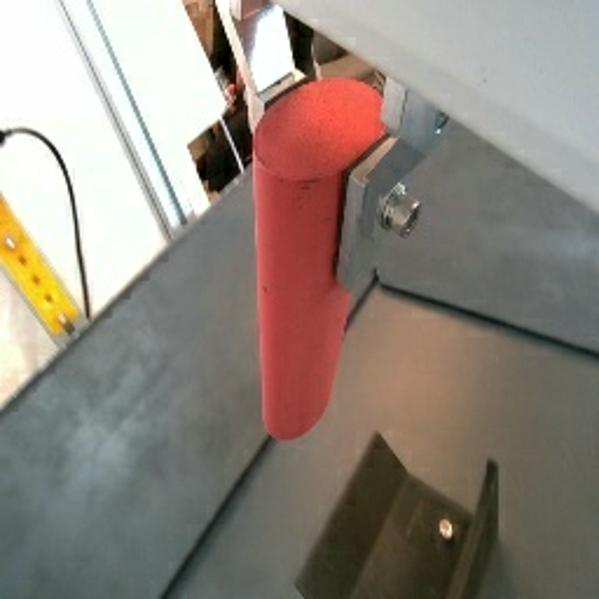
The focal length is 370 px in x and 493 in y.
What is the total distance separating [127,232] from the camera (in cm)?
50.0

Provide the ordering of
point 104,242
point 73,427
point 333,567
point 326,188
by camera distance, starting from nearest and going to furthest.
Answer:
point 326,188, point 333,567, point 73,427, point 104,242

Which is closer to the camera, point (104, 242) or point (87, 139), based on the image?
point (87, 139)

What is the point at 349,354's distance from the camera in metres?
0.458

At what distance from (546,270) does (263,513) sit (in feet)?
1.133

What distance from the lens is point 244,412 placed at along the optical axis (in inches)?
16.33

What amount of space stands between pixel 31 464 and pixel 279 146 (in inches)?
14.25

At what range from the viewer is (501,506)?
300mm

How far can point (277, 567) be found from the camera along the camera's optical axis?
0.332 metres

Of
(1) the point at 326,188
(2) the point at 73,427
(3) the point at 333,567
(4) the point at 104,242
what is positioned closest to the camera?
(1) the point at 326,188

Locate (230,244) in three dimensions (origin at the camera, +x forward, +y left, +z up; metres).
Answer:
(0.473, 0.080, 0.056)

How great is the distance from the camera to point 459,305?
434 mm

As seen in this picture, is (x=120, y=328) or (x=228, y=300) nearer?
(x=120, y=328)

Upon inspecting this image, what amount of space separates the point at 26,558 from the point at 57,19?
419 mm

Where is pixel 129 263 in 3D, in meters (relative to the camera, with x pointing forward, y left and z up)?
(0.507, 0.226, 0.041)

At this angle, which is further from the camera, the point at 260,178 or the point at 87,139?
the point at 87,139

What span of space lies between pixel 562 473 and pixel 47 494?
1.494 feet

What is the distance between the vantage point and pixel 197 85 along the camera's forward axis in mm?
489

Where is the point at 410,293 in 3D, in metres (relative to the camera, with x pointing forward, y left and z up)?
(0.484, -0.156, 0.009)

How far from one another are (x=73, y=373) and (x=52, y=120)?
226 mm

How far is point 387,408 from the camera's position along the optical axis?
1.288ft

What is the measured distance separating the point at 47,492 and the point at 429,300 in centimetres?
44.5

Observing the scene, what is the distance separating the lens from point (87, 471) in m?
0.356
